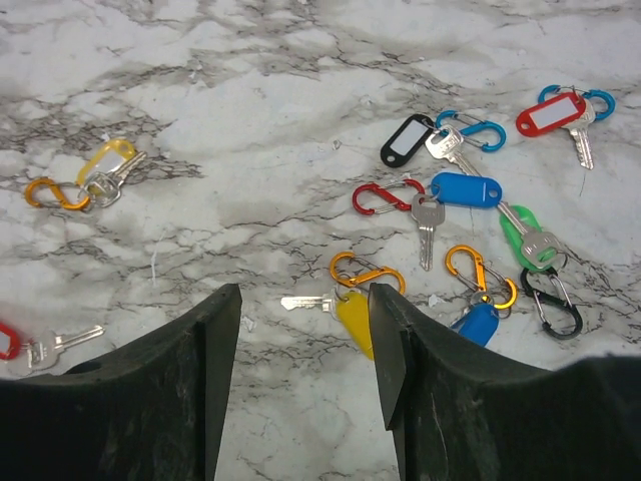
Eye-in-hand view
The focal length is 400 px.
On the horizontal interval spanning the centers of the red tag at 553,114 and the red carabiner at 373,187, which end, right or left, is the red tag at 553,114 at?
=> right
If arms enter from the left and right edges of the photo and the nearer arm always does the grasp, should the left arm take the red tag at 553,114?
=> no
With the camera turned upside down around its lens axis, which side of the orange carabiner at 351,281 would the blue carabiner at 473,129 be on, right or left?
=> left
Which side of the image has the blue carabiner at 473,129 in it, left or right?
=> right
